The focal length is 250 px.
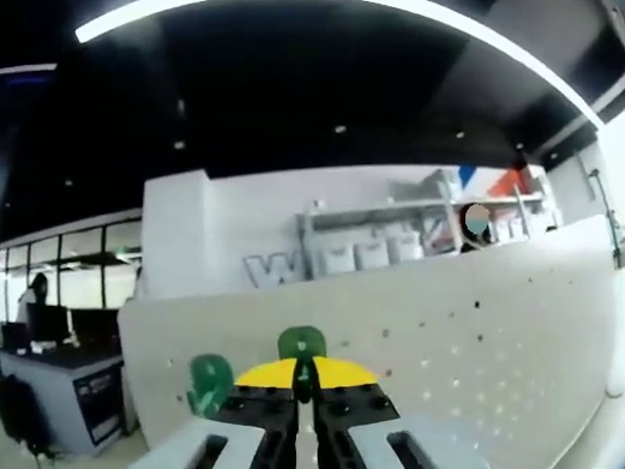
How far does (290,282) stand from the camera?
2.564 m

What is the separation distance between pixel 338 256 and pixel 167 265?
164.4 cm

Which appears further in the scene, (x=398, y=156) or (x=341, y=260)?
(x=398, y=156)

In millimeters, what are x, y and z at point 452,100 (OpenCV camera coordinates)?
(1476, -1396, 2093)

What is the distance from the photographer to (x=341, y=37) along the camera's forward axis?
1.462 m

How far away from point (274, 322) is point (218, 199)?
2783 millimetres

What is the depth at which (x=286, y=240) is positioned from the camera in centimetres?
267.1

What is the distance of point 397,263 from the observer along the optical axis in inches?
83.60

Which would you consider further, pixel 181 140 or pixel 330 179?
pixel 330 179

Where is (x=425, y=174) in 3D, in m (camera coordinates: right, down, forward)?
(1.508, -0.800, 3.103)

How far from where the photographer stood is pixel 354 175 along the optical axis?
2952 mm

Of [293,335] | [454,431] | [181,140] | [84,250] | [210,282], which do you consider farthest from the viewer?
[84,250]

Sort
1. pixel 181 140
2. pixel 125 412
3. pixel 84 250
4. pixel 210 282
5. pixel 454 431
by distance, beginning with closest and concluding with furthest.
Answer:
pixel 454 431 → pixel 125 412 → pixel 181 140 → pixel 210 282 → pixel 84 250

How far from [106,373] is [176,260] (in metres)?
1.301

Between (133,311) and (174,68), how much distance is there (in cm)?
203.2

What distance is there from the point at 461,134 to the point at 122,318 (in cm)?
341.0

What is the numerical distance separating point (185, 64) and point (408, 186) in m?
2.753

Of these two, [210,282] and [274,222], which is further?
[274,222]

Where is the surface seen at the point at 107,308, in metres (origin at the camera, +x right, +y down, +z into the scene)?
(-2.772, 1.003, 2.520)

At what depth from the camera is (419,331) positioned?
141 millimetres

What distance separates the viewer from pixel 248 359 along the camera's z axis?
0.126 m

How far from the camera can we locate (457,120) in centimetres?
237.3

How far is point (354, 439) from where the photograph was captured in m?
0.047
